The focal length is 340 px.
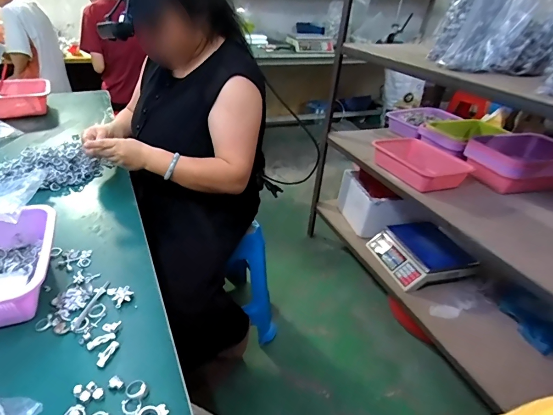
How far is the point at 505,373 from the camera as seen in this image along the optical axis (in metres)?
1.039

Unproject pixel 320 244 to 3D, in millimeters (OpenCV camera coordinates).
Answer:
(215, 190, 1795)

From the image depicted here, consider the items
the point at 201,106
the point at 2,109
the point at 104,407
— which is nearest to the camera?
the point at 104,407

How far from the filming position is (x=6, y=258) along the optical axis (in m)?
0.520

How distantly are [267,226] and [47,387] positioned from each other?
1381mm

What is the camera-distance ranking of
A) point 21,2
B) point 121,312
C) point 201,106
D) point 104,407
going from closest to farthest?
point 104,407 → point 121,312 → point 201,106 → point 21,2

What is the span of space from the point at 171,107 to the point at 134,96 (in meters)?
0.267

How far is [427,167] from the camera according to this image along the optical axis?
1.207 metres

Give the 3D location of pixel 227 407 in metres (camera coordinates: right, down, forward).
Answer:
(-0.156, 0.622, 1.061)

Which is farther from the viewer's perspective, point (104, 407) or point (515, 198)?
point (515, 198)

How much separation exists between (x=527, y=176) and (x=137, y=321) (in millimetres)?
1109

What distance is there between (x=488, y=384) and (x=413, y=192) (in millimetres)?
571

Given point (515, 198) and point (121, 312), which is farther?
point (515, 198)

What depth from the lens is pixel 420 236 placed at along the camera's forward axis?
138.0 centimetres

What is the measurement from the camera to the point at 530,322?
1146 millimetres

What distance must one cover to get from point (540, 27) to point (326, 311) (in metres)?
1.050

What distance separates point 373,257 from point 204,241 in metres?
0.744

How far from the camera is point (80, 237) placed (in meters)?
0.610

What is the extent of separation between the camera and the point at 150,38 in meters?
0.749

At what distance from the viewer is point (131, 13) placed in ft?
2.279

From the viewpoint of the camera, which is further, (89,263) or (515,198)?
(515,198)

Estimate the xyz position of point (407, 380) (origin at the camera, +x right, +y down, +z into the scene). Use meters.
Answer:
(0.422, 0.567, 1.181)

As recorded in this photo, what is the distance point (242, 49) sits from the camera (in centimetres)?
84.6
